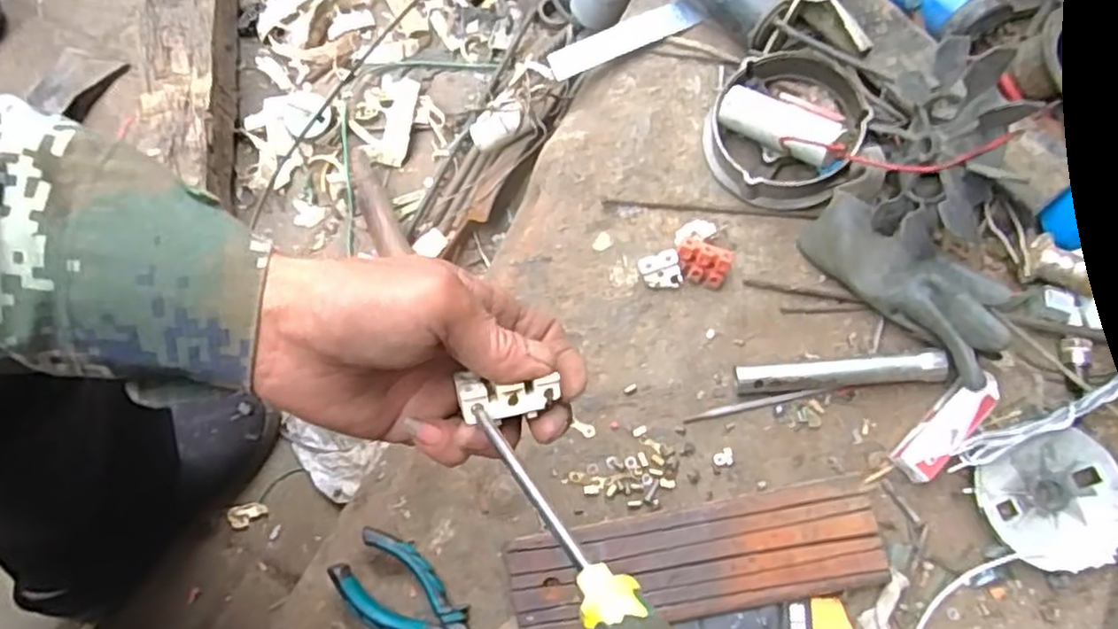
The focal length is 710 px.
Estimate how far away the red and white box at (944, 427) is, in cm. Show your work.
Endpoints: (994, 377), (905, 474)
Real span ≈ 9.9 cm
Span in the image = √((994 − 905)² + (474 − 377)²) = 132 px
Distance from the camera = focal length × real span / span in the image = 710 × 9.9 / 132 = 53.2 cm
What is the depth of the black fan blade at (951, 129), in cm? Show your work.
Endpoints: (990, 48), (894, 231)
Real span ≈ 14.6 cm
Span in the image = √((990 − 894)² + (231 − 48)²) = 207 px
Distance from the camera = focal length × real span / span in the image = 710 × 14.6 / 207 = 50.1 cm
